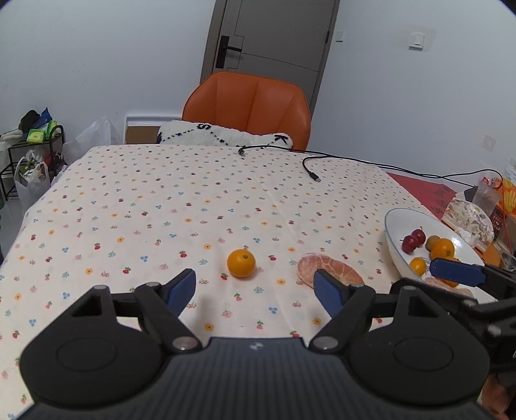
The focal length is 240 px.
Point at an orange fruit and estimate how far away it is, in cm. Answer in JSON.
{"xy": [241, 260], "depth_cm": 20.2}
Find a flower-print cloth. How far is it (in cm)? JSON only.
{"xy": [129, 216], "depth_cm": 24.7}
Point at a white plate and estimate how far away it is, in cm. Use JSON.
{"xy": [402, 222], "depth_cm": 31.0}
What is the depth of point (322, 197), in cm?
37.8
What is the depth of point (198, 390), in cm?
4.2
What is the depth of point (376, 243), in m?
0.299
